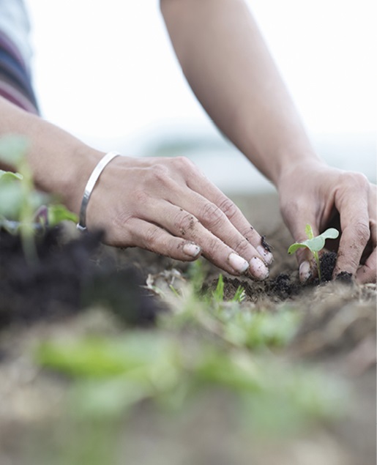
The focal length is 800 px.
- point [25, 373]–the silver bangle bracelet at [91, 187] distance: 26 cm.
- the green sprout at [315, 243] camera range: 56 cm.
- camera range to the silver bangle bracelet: 61 cm.
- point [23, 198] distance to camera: 43 cm.
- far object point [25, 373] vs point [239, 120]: Point [239, 120].
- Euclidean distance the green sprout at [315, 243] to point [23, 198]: 22 cm.
